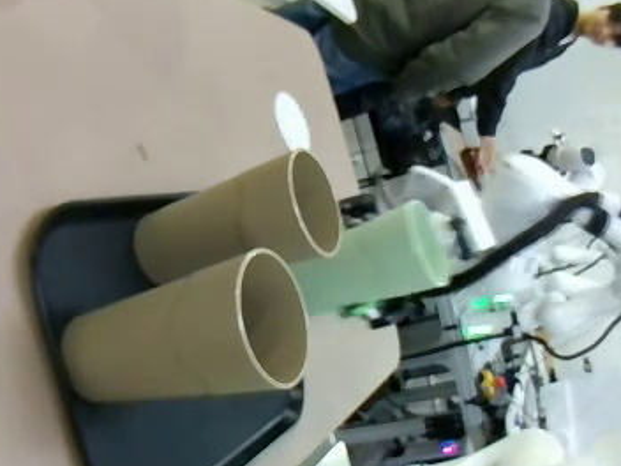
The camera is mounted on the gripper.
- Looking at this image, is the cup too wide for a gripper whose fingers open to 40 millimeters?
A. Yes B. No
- A.
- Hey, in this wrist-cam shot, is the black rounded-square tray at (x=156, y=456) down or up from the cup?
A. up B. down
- B.
